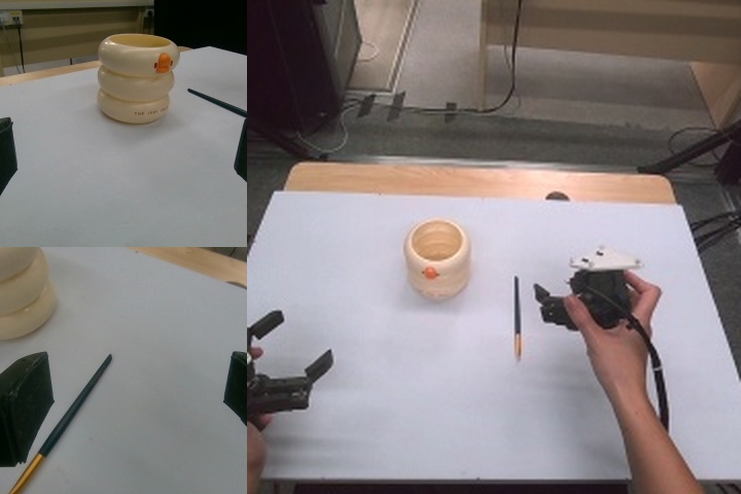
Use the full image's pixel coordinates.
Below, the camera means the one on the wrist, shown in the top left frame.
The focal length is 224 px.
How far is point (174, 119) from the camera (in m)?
0.315
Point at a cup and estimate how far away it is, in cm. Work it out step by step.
Pixel: (138, 77)
Edges: (98, 79), (173, 79)
Size in pixels = 173 − 98 = 75 px
Actual size ≈ 9.6 cm
Depth = focal length × actual size ÷ size in pixels = 224 × 9.6 ÷ 75 = 28.7 cm
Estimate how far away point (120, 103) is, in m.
0.286
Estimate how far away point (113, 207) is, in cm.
19.1
